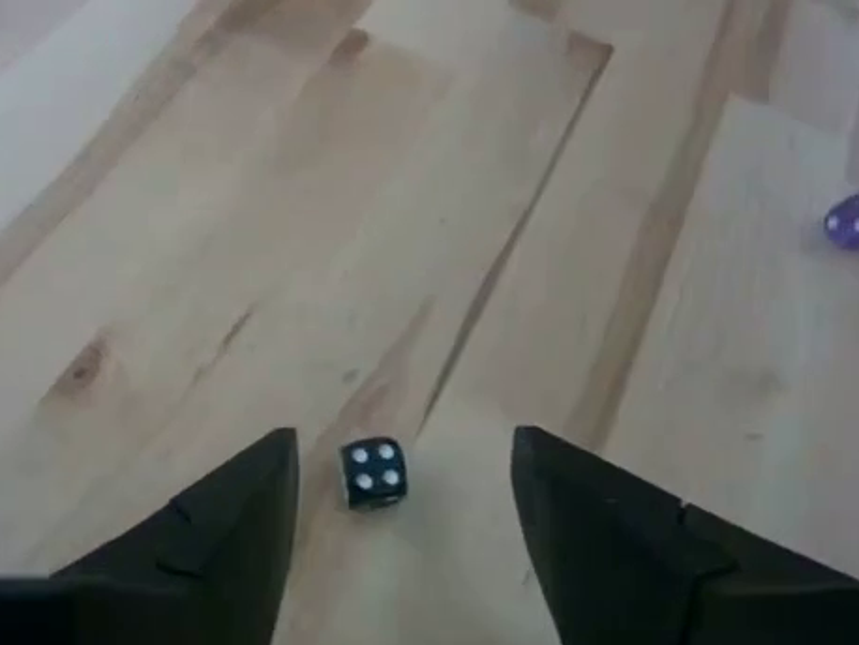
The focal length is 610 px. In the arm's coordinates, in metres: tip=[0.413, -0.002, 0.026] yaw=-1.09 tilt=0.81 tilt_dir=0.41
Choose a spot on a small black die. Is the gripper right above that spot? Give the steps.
Small black die: at (377, 475)
Spot straight below the gripper: (386, 491)
Gap right in the image: about -0.001 m
Gap up in the image: about 0.004 m
Image right, in the arm's axes = (cos(yaw), sin(yaw)) = (cos(-1.09), sin(-1.09)) = (0.462, -0.887)
Image up, in the arm's axes = (-sin(yaw), cos(yaw)) = (0.887, 0.462)
Move = gap right * image right + gap up * image up = -0.001 * (0.462, -0.887) + 0.004 * (0.887, 0.462) = (0.003, 0.003) m
Goal = tip + move = (0.413, -0.002) + (0.003, 0.003) = (0.416, 0.001) m
Distance to move = sqrt(0.003^2 + 0.003^2) = 0.004 m
Lined up (within 0.02 m)? 0.004 < 0.02, so yes
